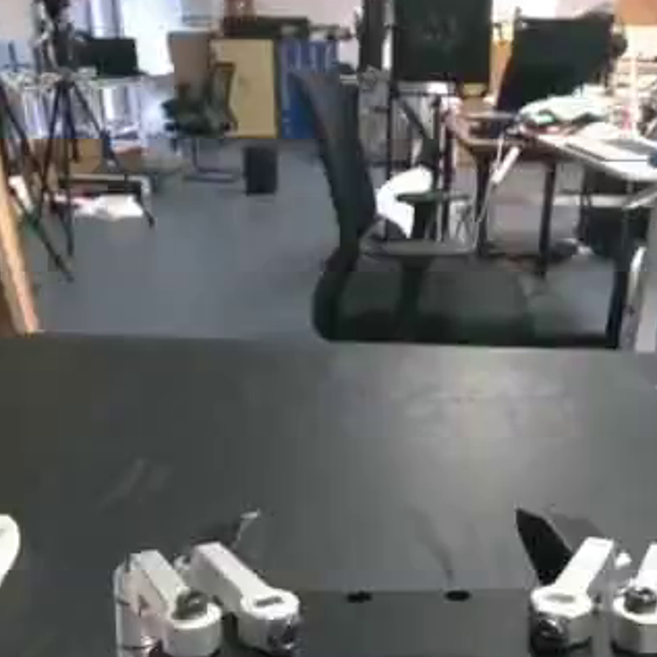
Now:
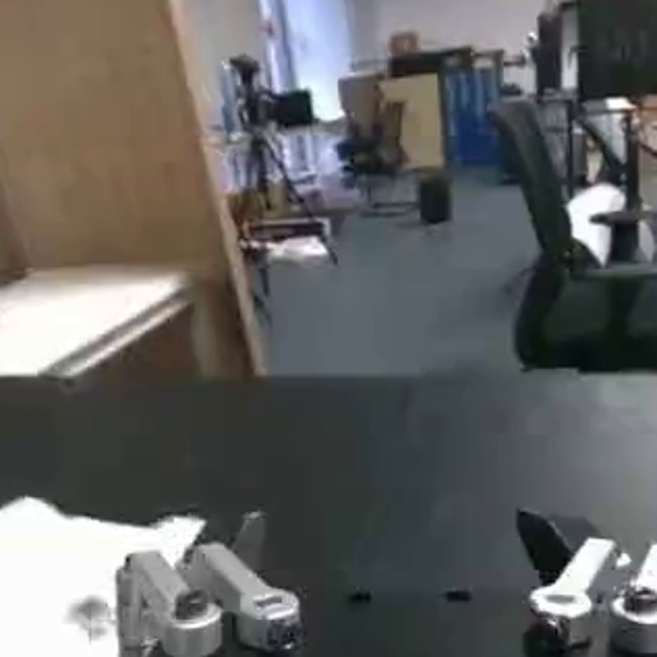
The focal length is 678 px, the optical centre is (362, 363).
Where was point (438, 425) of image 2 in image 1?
[150, 388]
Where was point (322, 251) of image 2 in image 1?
[138, 212]
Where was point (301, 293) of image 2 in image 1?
[110, 253]
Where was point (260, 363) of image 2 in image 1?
[25, 319]
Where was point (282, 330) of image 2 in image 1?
[84, 293]
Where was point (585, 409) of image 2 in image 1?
[307, 374]
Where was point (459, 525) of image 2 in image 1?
[132, 494]
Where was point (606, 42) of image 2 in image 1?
[420, 26]
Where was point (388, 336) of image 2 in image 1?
[198, 305]
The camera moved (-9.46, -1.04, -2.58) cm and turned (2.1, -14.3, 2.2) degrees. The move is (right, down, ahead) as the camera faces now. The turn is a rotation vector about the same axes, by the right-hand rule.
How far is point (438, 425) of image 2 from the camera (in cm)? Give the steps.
In image 1: (150, 388)
Lens distortion: small
Without the rotation = (150, 388) rotated by (-2.1, 14.3, -2.2) degrees = (327, 416)
Parallax in x = 327 - 438 = -111 px
Pixels from centre = 327 - 362 = -35 px
Depth = (focal length · move right - pixels from centre · move ahead) / parallax = (678 · (-9.46) - (-35) · (-2.58)) / (-111) = (-6413.88 - 90.3) / (-111) = -6504.18 / (-111) = 58.6 cm
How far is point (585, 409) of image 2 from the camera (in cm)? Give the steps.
In image 1: (307, 374)
Lens distortion: small
Without the rotation = (307, 374) rotated by (-2.1, 14.3, -2.2) degrees = (478, 398)
Parallax in x = 478 - 585 = -107 px
Pixels from centre = 478 - 362 = 116 px
Depth = (focal length · move right - pixels from centre · move ahead) / parallax = (678 · (-9.46) - 116 · (-2.58)) / (-107) = (-6413.88 - (-299.28)) / (-107) = -6114.6 / (-107) = 57.1 cm
